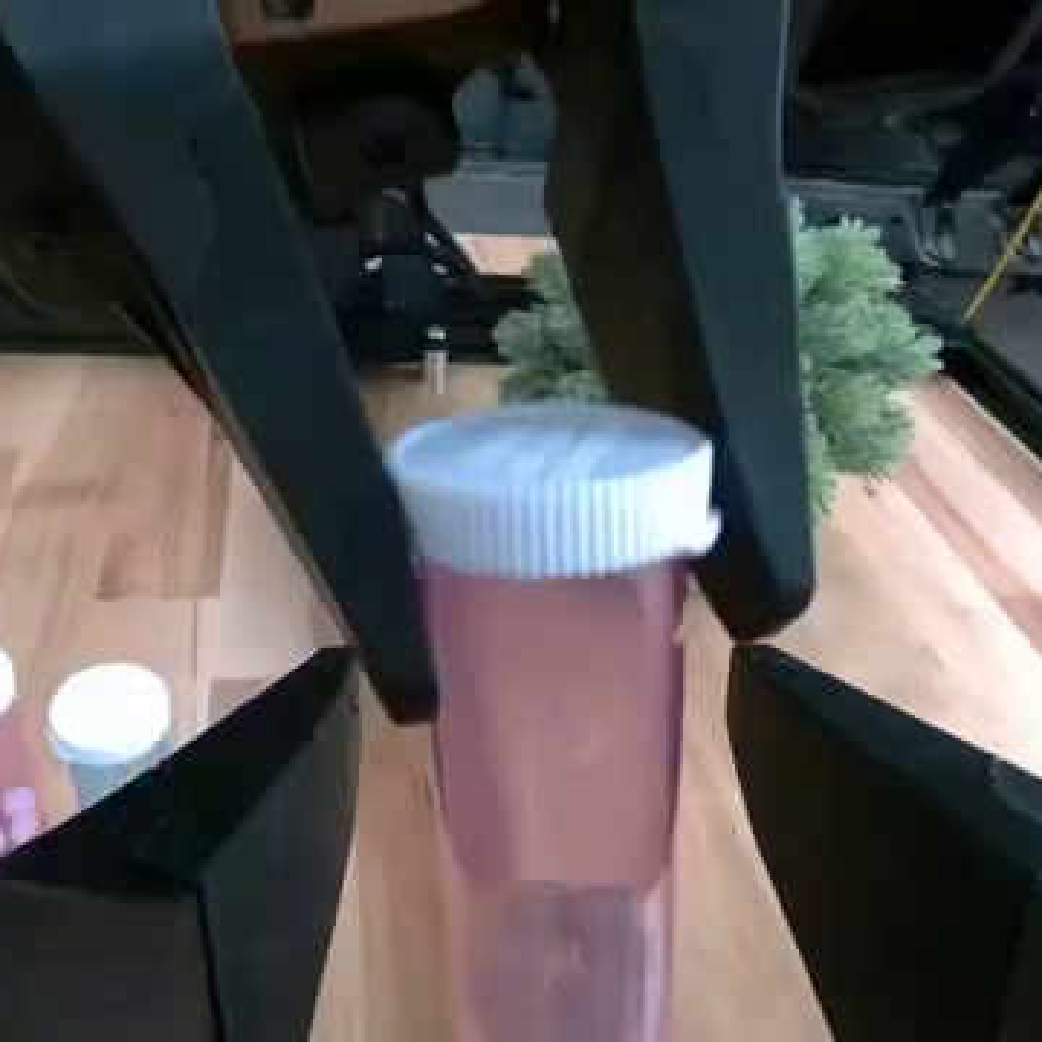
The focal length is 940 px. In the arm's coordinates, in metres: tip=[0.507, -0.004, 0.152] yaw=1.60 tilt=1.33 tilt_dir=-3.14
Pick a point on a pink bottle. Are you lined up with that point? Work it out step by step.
Pink bottle: at (545, 722)
Where the gripper would land, going straight down: (562, 682)
Offset right in the image: about -0.006 m
Offset up in the image: about -0.018 m
Image right, in the arm's axes = (cos(yaw), sin(yaw)) = (cos(1.60), sin(1.60)) = (-0.029, 1.000)
Image up, in the arm's axes = (-sin(yaw), cos(yaw)) = (-1.000, -0.029)
Move = offset right * image right + offset up * image up = -0.006 * (-0.029, 1.000) + (-0.018) * (-1.000, -0.029) = (0.018, -0.005) m
New position = tip + move = (0.507, -0.004) + (0.018, -0.005) = (0.525, -0.009) m
Length of the move = sqrt(0.018^2 + (-0.005)^2) = 0.019 m
Lined up (within 0.02 m)? 0.019 < 0.02, so yes
